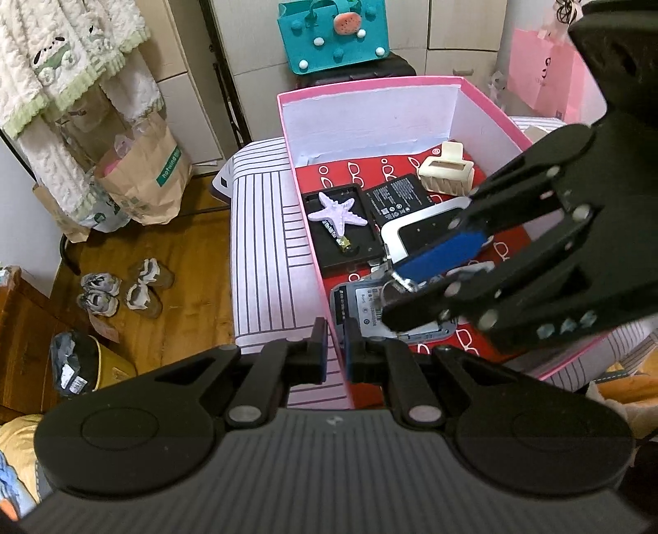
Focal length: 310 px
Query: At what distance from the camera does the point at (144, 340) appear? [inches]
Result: 36in.
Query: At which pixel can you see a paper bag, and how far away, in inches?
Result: (144, 181), 33in
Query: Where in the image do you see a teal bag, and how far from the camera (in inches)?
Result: (332, 33), 27in
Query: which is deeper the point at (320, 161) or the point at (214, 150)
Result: The point at (214, 150).
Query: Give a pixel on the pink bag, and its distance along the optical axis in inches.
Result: (547, 70), 25in
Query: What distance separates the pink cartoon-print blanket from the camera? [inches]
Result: I don't see any pink cartoon-print blanket in this image.
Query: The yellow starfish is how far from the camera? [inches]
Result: I can't spot any yellow starfish.
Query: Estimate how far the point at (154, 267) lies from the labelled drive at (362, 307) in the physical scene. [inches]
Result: 41in.
